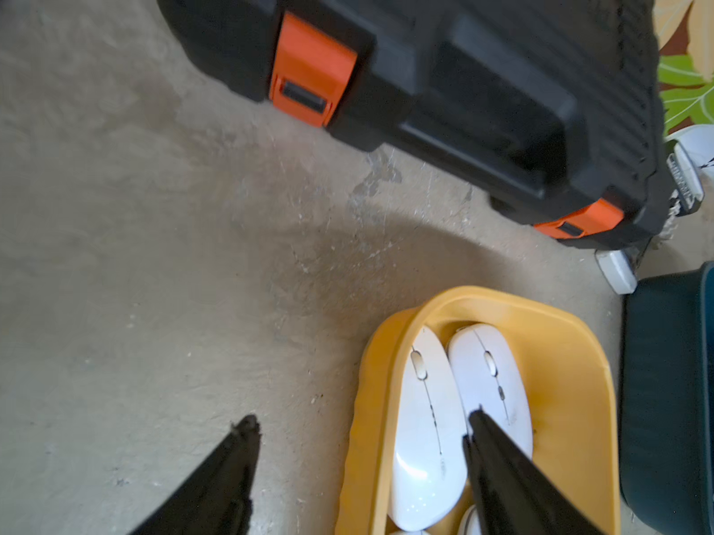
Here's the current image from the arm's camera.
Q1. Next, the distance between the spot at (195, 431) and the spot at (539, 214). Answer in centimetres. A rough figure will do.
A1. ~26 cm

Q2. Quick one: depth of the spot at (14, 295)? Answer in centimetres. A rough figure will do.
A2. ~14 cm

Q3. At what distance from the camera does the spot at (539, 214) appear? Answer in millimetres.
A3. ~225 mm

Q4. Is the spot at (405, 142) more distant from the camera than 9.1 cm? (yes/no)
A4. yes

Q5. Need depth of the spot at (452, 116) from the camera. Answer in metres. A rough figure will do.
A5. ~0.20 m

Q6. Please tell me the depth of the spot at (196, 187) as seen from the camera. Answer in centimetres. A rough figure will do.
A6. ~17 cm

